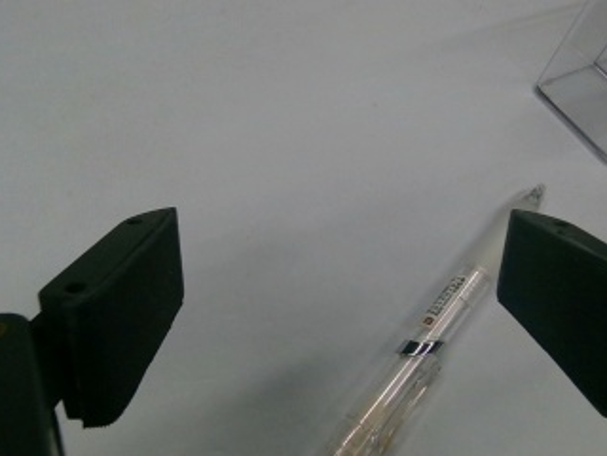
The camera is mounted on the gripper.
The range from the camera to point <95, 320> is 6.6 centimeters.
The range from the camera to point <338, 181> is 17.7 centimeters.
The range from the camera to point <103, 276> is 7.0 centimeters.
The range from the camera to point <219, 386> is 13.7 centimeters.
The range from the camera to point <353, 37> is 22.3 centimeters.
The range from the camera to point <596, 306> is 7.4 centimeters.
